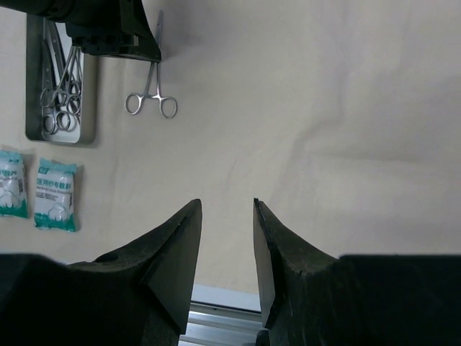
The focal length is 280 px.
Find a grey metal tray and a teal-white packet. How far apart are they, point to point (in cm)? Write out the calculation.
Grey metal tray: pixel (82, 133), depth ≈ 38.2 cm
Teal-white packet: pixel (53, 213), depth ≈ 39.4 cm
Difference in the image plane ≈ 12.0 cm
Depth difference = 39.4 - 38.2 = 1.2 cm
Total distance = √(difference in the image plane² + depth difference²) = √(12.0² + 1.2²) = 12.1 cm
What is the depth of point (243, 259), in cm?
37.7
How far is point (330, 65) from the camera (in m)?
0.342
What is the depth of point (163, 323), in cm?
8.1
